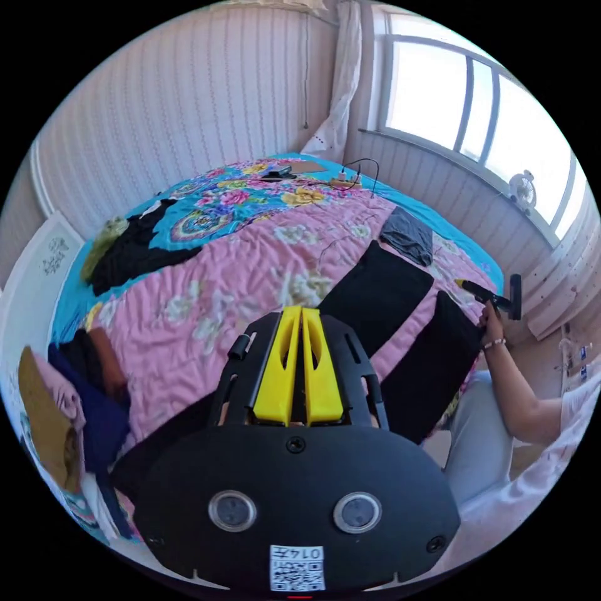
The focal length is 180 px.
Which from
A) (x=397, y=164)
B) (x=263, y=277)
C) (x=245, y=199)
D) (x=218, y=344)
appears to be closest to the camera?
(x=218, y=344)

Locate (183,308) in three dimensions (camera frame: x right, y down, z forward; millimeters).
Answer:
(-306, 6, 397)

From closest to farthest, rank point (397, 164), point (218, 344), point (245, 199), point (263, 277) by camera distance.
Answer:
point (218, 344) < point (263, 277) < point (245, 199) < point (397, 164)

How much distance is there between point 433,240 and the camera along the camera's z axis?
596 mm

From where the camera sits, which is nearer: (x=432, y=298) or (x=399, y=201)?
(x=432, y=298)

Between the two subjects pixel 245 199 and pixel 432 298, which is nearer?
pixel 432 298

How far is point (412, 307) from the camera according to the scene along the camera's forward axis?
16.09 inches

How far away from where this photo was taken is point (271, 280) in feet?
1.484

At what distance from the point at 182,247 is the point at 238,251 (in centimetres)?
25.0

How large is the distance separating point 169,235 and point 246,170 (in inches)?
30.92

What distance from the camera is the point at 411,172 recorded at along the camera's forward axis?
103.3 centimetres

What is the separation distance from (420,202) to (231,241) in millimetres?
1020

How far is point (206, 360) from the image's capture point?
0.336m

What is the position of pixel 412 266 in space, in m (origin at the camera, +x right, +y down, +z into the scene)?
(0.355, -0.128, 0.490)

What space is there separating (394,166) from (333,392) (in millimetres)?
1816

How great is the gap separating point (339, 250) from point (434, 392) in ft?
1.493

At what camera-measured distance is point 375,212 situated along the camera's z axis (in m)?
0.668

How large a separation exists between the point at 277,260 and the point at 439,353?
1.611ft

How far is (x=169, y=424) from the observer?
24.3 centimetres

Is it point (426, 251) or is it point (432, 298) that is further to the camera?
point (426, 251)

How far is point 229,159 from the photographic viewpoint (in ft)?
3.651

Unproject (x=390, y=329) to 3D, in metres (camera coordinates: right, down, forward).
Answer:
(0.205, 0.053, 0.374)

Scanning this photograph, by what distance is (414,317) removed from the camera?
1.287 feet
